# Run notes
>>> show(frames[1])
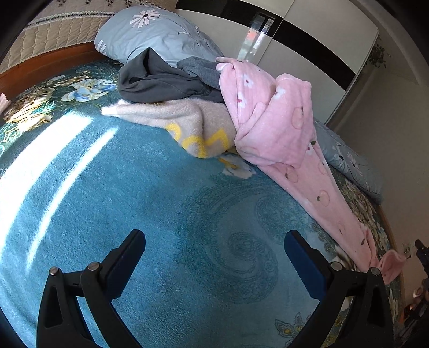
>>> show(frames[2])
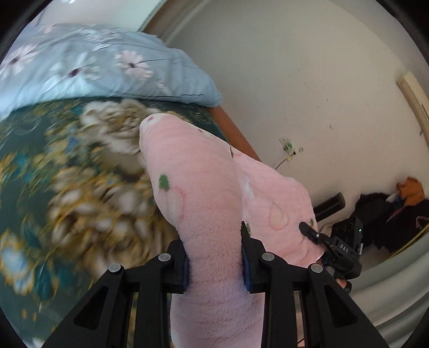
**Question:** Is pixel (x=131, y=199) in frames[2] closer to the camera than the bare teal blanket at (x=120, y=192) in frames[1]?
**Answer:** No

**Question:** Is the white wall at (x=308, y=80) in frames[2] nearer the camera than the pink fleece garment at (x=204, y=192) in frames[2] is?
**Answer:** No

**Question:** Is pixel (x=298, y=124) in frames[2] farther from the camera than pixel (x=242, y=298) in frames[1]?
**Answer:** Yes

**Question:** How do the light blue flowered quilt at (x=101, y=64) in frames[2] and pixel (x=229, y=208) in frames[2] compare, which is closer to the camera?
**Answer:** Pixel (x=229, y=208) in frames[2]

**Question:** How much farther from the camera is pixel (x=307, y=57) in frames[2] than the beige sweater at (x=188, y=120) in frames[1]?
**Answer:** 83.9 cm

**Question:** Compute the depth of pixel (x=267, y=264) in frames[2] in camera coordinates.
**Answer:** 7.0 cm

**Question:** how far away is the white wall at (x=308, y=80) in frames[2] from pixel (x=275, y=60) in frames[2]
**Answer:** 43.7 cm

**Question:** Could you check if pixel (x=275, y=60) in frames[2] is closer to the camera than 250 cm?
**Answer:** Yes

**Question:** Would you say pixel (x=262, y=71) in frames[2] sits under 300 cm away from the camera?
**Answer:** Yes

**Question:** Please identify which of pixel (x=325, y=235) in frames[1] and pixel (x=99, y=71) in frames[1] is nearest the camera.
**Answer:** Pixel (x=325, y=235) in frames[1]

